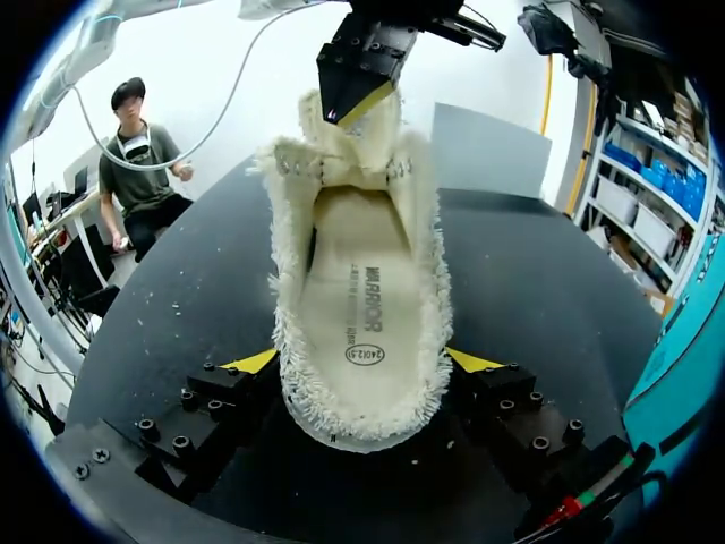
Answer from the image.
Prompt: How far from the camera would you say the tongue seen at column 340, row 153 is? Tell me briefly.
Response: About 16.8 cm from the camera.

Prompt: distance camera the insole seen at column 364, row 302
Answer in a sentence.
Response: It's roughly 12.9 cm from the lens.

Prompt: please estimate depth for the spot at column 168, row 332
Tell me briefly.
Response: 12.0 cm from the camera.

